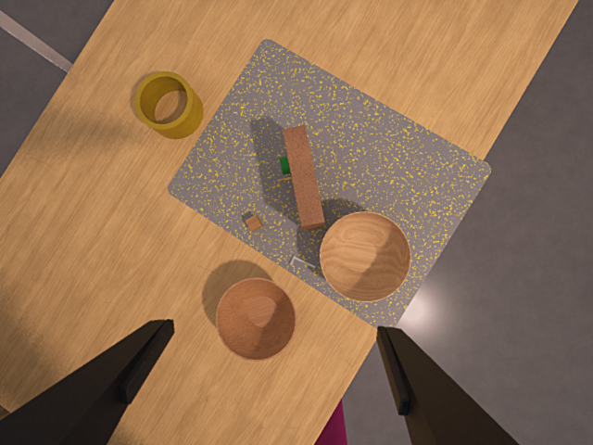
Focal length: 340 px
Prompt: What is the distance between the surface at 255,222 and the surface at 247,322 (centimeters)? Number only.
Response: 16

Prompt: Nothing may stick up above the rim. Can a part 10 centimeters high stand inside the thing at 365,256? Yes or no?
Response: no

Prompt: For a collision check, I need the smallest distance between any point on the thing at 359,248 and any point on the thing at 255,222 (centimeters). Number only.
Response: 10

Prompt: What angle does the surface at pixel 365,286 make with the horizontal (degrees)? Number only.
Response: 49

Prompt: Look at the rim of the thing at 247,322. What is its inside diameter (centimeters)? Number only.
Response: 11

